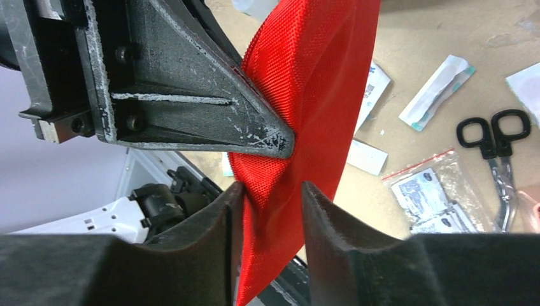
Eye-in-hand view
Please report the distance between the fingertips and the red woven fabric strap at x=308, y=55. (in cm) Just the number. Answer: 6.9
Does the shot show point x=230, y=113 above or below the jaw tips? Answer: above
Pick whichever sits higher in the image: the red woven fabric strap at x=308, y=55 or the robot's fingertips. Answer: the red woven fabric strap at x=308, y=55
